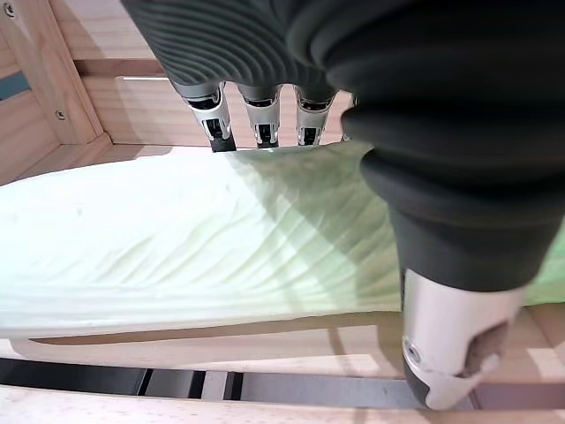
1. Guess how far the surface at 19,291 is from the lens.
Estimated at 10.6 cm.
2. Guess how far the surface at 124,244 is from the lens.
Estimated at 10.6 cm.
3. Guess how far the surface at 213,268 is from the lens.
Estimated at 10.5 cm.
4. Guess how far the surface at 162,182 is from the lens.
Estimated at 11.4 cm.
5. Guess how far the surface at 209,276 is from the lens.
Estimated at 10.6 cm.
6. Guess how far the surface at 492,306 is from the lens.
Estimated at 6.7 cm.
